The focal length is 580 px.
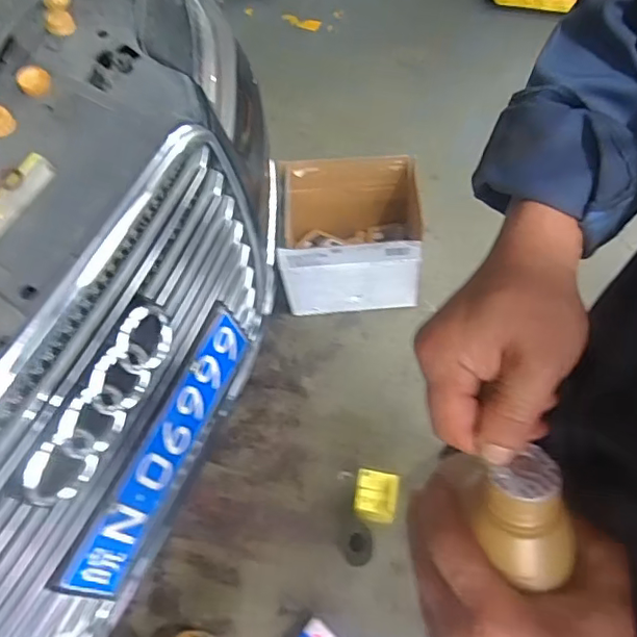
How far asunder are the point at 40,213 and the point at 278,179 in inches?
28.59

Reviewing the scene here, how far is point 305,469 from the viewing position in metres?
1.438

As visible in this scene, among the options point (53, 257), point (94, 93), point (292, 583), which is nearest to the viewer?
point (53, 257)

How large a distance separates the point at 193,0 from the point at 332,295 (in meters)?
0.760

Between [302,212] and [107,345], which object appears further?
[302,212]

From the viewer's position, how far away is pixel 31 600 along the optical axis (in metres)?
0.829

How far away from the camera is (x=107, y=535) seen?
0.902 meters

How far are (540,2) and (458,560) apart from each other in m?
2.229

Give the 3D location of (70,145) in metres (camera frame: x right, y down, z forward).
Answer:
(-0.356, -0.252, 0.827)

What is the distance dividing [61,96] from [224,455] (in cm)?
89.8

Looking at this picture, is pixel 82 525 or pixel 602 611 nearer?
pixel 602 611

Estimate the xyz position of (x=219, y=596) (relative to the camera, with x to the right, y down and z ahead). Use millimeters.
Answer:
(-207, 578, 1355)

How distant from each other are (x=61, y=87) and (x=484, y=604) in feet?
2.850

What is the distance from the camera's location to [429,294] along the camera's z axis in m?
1.602

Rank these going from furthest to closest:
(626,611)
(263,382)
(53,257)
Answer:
(263,382)
(53,257)
(626,611)

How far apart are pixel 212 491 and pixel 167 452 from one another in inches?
18.93

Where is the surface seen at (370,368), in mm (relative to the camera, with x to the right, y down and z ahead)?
(136, 122, 1535)

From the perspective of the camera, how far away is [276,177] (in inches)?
55.81

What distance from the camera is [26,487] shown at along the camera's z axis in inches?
30.03

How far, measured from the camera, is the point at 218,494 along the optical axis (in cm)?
140.7

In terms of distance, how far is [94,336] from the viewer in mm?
804

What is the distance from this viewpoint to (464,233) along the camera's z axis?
1642 mm

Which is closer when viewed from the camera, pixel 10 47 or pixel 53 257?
pixel 53 257
